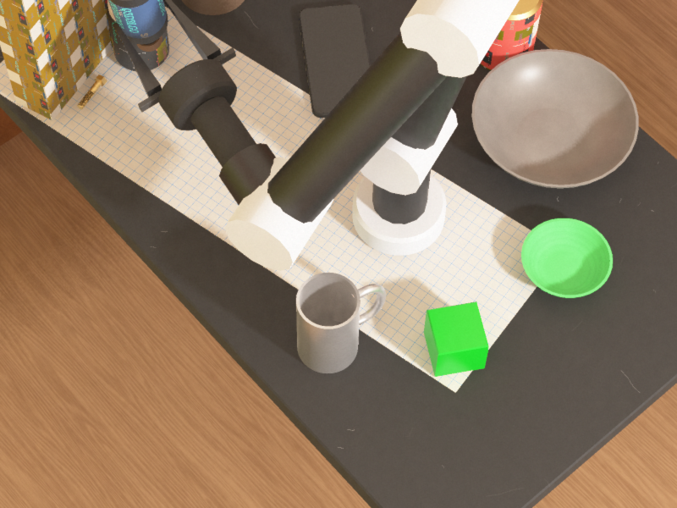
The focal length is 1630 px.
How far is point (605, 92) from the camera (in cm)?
190.3
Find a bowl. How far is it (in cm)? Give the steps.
Pixel: (555, 118)
Opposite edges: (472, 118), (638, 118)
Span in pixels = 638 − 472 = 166 px
Real span ≈ 19.0 cm
Distance = focal length × real span / span in pixels = 1630 × 19.0 / 166 = 186.6 cm
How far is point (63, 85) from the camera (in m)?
1.887
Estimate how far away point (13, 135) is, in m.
2.857
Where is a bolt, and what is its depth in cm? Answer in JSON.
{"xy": [92, 91], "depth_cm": 191.3}
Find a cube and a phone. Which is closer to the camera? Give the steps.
Cube: pixel (455, 339), depth ≈ 170.7 cm
Phone: pixel (332, 52), depth ≈ 194.7 cm
Depths: 170.7 < 194.7
Closer to the camera: cube
